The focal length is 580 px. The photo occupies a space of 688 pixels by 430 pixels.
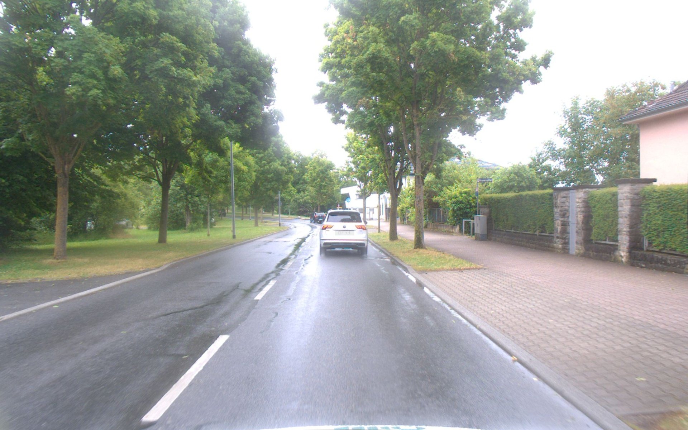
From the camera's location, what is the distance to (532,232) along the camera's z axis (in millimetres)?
22293

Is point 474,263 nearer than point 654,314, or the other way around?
point 654,314

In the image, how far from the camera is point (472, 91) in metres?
19.3

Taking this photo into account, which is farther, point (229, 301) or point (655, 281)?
point (655, 281)

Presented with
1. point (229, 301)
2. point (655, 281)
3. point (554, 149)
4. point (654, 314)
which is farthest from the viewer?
point (554, 149)

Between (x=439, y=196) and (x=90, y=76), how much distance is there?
27.3 m

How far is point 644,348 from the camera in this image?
6.20 metres

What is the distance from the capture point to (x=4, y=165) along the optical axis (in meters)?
18.1

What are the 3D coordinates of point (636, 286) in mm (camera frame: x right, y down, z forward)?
(5178, 1293, 10445)

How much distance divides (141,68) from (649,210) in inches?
573

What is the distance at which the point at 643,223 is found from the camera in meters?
14.6

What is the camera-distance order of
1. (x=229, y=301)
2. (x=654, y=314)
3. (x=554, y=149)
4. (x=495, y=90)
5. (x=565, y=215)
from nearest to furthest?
(x=654, y=314) < (x=229, y=301) < (x=565, y=215) < (x=495, y=90) < (x=554, y=149)

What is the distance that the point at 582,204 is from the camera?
696 inches

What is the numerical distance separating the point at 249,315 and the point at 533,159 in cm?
3064

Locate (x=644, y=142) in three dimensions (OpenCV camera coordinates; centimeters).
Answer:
(1278, -286, 2509)

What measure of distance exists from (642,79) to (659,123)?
893 cm

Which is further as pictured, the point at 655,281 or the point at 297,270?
the point at 297,270

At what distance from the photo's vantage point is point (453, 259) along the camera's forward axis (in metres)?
16.8

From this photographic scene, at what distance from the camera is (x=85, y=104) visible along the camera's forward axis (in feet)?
49.3

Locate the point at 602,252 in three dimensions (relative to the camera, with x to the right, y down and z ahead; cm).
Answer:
(715, 109, 1638)

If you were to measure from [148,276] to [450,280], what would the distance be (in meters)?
7.23

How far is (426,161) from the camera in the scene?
21140mm

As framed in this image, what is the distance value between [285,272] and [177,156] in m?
11.5
